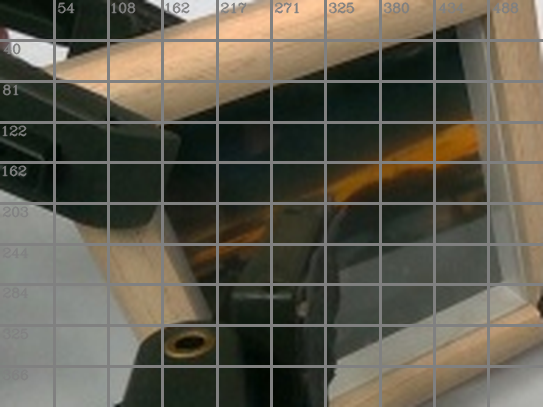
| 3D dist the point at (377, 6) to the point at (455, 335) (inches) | 4 |
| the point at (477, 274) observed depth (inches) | 7 |
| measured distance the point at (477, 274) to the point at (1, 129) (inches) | 5 |
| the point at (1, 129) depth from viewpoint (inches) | 5 |
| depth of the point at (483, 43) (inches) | 6 |
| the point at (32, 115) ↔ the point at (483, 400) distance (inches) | 6 |
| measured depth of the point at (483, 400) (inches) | 7 |
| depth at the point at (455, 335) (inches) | 7 |
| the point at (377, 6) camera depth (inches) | 5 |
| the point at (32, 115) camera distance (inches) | 5 |
